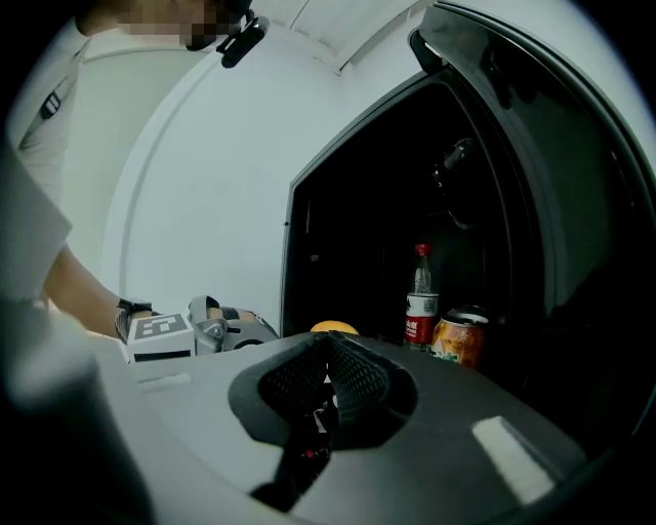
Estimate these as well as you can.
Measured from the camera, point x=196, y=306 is fifteen centimetres away.
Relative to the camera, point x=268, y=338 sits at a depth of eighteen centimetres.
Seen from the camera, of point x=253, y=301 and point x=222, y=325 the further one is point x=253, y=301.
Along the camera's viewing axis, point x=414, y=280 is twenty-nine centimetres out.
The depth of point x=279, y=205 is fifty-nine centimetres.
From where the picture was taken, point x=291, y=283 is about thirty-two centimetres away.
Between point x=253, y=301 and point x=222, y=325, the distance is forty-two centimetres.
